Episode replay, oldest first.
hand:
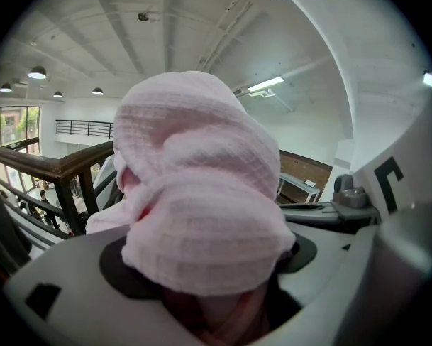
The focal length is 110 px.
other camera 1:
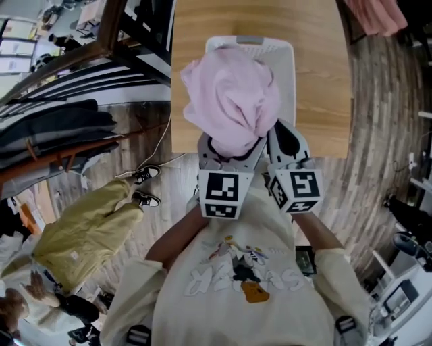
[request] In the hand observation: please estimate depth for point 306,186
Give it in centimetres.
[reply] 205 centimeters.
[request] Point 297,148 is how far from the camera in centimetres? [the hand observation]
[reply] 279 centimeters.
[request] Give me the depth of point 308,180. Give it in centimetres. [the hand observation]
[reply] 245 centimeters.
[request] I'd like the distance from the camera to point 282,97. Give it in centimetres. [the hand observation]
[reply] 251 centimeters.
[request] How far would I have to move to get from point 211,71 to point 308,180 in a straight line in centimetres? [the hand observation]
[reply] 467 centimeters.
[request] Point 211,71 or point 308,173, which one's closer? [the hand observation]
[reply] Point 308,173.
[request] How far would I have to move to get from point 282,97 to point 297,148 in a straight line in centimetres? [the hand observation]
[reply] 163 centimeters.
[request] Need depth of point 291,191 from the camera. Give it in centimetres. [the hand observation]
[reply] 284 centimeters.
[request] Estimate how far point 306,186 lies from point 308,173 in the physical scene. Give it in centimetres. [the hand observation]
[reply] 74 centimeters.
